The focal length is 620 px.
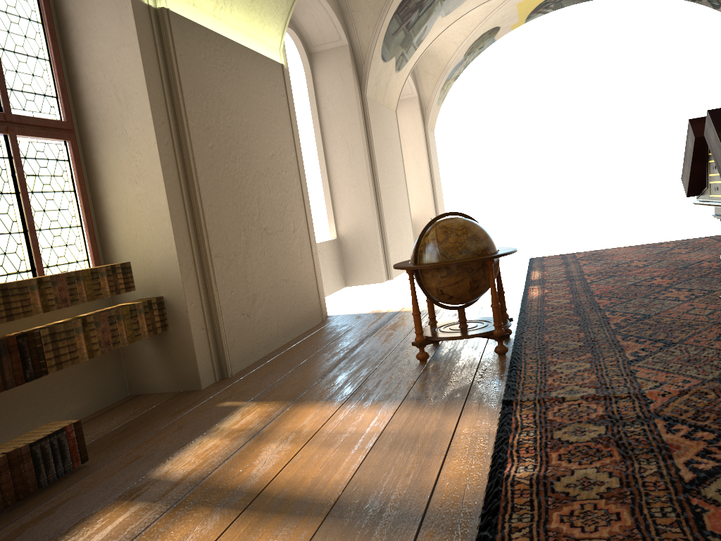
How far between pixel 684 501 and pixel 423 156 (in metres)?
19.1

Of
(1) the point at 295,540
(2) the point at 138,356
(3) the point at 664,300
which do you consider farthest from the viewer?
(3) the point at 664,300

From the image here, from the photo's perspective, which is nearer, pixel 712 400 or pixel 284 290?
pixel 712 400

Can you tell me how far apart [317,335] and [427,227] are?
2.97 metres

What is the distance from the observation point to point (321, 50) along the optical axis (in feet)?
44.8

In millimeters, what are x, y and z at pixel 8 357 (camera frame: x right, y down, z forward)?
(-2595, 550, 4607)

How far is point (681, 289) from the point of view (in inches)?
311

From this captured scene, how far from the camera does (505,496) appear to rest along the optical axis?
3169 millimetres

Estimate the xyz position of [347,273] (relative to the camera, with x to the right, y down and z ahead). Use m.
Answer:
(-0.30, -0.21, 14.22)

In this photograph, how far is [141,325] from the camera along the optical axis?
6.12 meters

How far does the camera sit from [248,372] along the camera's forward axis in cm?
702

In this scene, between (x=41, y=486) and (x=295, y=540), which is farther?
(x=41, y=486)

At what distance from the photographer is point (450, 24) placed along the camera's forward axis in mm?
17141

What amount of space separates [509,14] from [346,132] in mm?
9319

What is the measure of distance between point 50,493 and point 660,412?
4055mm

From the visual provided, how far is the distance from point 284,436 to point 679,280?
6396mm

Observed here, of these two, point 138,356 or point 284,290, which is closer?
point 138,356

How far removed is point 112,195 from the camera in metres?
6.50

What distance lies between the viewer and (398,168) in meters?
16.4

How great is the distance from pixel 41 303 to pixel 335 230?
9.41 meters

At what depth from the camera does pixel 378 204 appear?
46.6 feet

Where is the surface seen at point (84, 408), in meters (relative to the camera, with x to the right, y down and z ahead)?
(-2.72, 1.24, 6.14)

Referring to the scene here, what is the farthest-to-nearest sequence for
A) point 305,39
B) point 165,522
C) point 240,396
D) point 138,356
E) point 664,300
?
point 305,39
point 664,300
point 138,356
point 240,396
point 165,522
